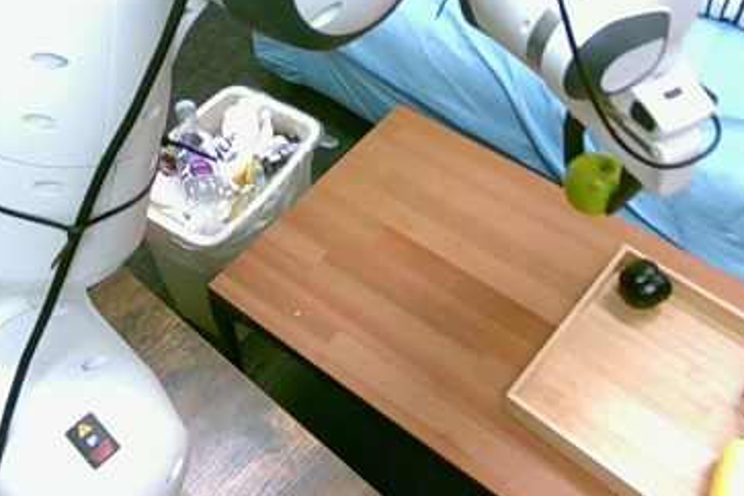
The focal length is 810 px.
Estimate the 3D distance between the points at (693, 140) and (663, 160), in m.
0.03
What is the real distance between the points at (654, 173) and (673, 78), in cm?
9.5
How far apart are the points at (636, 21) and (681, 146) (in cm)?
16.3
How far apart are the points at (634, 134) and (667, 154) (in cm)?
5.3
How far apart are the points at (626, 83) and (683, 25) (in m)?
0.08
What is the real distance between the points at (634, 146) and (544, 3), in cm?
21.3
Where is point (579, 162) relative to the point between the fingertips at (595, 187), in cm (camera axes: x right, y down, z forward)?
-1.5, -2.8, 1.4
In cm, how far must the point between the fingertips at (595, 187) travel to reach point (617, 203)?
4.8
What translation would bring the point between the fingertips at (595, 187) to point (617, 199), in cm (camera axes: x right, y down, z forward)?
0.7, 1.1, -5.3
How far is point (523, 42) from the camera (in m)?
0.71
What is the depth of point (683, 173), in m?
0.79
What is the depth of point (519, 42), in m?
0.71
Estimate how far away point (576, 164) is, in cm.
95.5
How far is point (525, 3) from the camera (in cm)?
70.0
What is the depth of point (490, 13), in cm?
72.9
